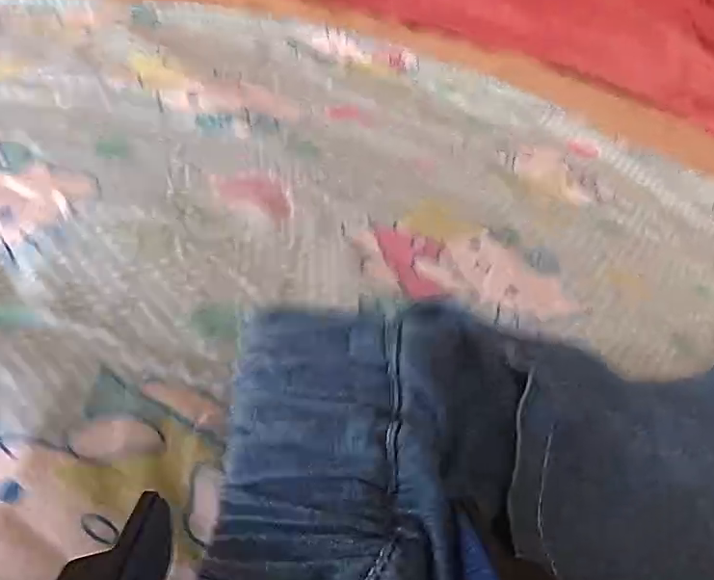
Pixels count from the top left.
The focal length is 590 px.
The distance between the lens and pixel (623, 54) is 721 millimetres.
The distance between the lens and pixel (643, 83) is 744 millimetres.
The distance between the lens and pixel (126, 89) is 323 millimetres.
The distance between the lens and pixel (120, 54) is 360 millimetres.
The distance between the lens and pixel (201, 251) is 235 millimetres.
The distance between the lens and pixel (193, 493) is 150 millimetres.
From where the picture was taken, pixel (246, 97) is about 350 millimetres away.
